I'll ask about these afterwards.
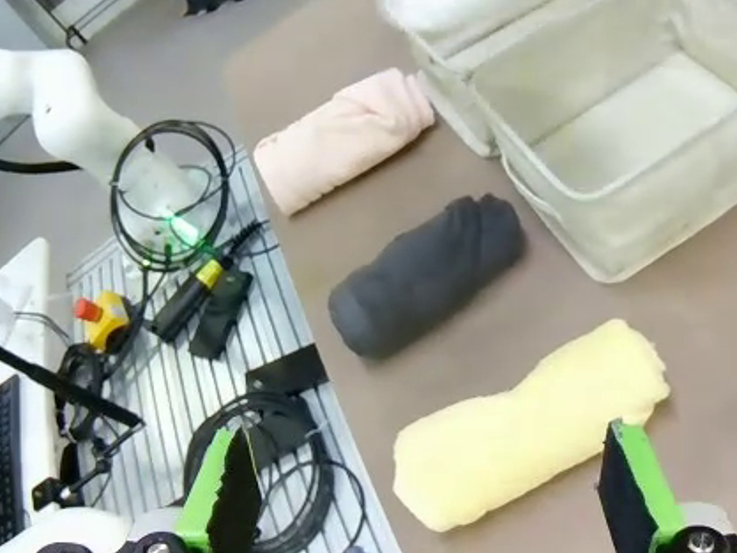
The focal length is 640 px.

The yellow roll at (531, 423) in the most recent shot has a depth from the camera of 48.4 cm.
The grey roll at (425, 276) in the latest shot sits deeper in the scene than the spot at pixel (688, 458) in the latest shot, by 13.5 cm.
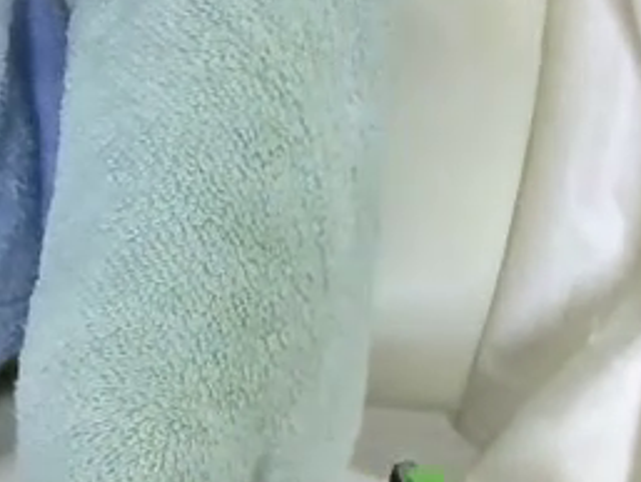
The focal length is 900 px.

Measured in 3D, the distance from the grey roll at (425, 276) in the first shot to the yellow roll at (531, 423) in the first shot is 18.6 cm.
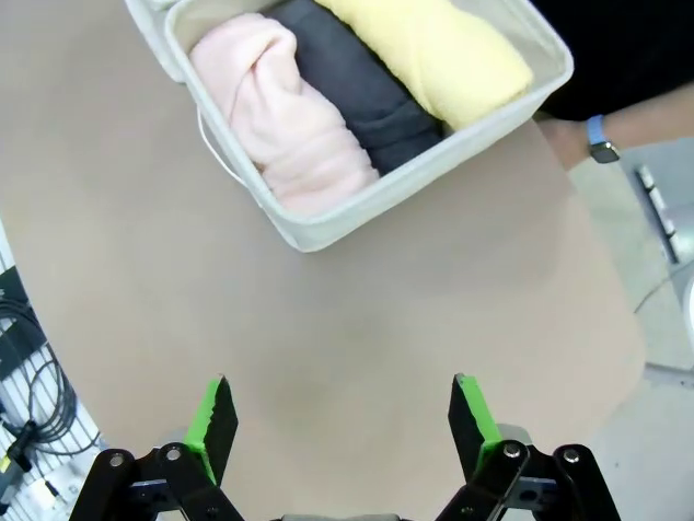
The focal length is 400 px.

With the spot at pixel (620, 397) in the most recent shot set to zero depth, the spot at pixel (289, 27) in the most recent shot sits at -8.9 cm.
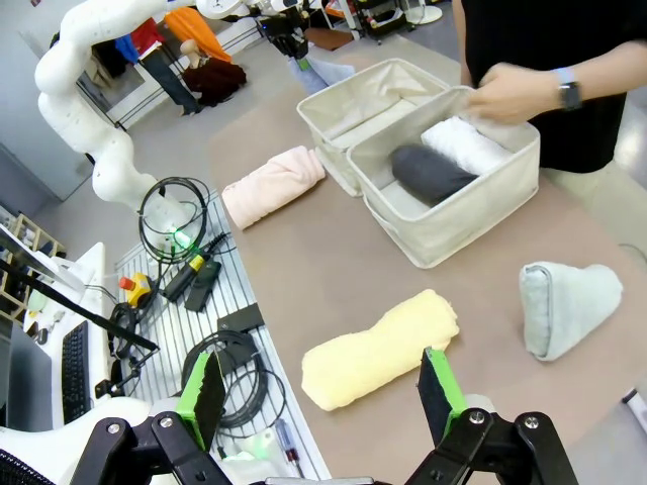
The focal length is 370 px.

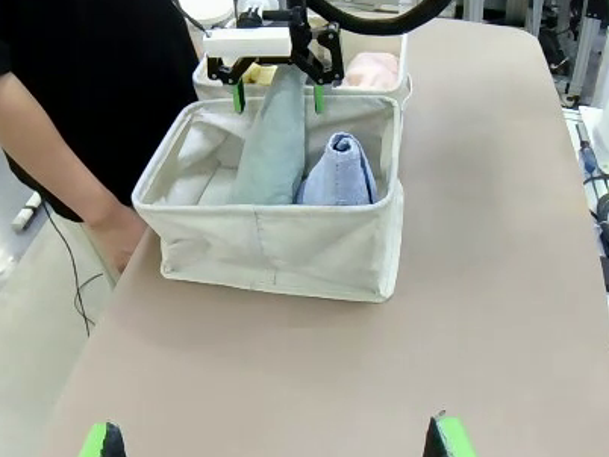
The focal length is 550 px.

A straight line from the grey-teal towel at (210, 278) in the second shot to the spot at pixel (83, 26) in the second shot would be 6.0 cm long.
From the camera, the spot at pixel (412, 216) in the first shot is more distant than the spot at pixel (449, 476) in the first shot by 25.0 cm.
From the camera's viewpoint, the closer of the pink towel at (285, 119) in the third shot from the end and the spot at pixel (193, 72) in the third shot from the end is the spot at pixel (193, 72) in the third shot from the end.
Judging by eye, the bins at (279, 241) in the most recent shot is 56.3 cm from the camera.
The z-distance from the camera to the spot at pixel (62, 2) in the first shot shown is 390.8 cm.
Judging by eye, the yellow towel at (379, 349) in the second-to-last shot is 48.9 cm from the camera.
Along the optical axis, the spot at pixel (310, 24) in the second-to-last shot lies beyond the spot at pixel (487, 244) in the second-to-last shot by 278.0 cm.
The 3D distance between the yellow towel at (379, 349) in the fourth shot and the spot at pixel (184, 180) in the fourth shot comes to 78.5 cm.
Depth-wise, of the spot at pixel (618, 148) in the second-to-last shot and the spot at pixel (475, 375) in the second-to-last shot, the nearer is the spot at pixel (475, 375) in the second-to-last shot.
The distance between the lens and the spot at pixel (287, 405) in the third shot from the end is 36.4 cm.
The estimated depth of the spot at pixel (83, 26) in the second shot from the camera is 17.1 cm.
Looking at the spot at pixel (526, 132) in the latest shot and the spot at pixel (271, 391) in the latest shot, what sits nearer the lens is the spot at pixel (271, 391) in the latest shot.
